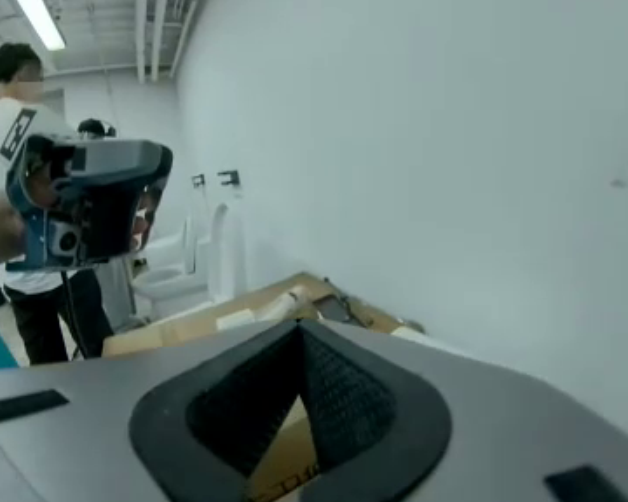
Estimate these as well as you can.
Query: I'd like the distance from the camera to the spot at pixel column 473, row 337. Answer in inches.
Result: 23.3 in.
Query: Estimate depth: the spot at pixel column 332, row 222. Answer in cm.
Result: 92.4 cm.
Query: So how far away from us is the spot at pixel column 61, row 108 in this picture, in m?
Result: 2.246 m.
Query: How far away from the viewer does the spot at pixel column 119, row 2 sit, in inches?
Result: 54.3 in.
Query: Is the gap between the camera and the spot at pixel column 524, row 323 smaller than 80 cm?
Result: Yes.
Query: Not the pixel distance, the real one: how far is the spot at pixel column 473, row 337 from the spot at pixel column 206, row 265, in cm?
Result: 175.1 cm.
